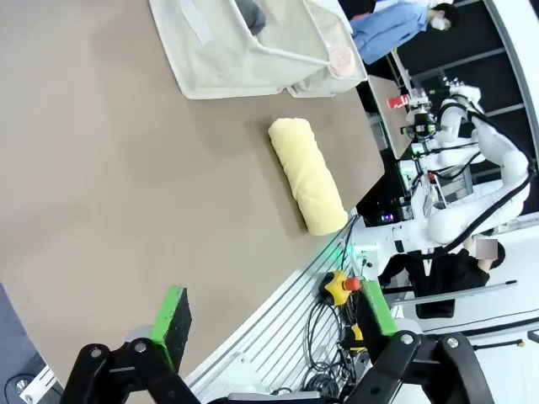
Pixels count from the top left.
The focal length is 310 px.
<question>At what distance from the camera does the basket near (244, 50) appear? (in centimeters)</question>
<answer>Roughly 34.5 cm from the viewpoint.</answer>
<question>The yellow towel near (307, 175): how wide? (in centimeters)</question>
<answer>Best guess: 7.4 cm.</answer>
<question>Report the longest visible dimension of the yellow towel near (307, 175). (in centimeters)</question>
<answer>Around 21.8 cm, longest side.</answer>
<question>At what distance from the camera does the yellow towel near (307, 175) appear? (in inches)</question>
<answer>About 20.6 in from the camera.</answer>
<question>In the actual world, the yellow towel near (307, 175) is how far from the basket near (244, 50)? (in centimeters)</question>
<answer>Around 24.7 cm, point to point.</answer>
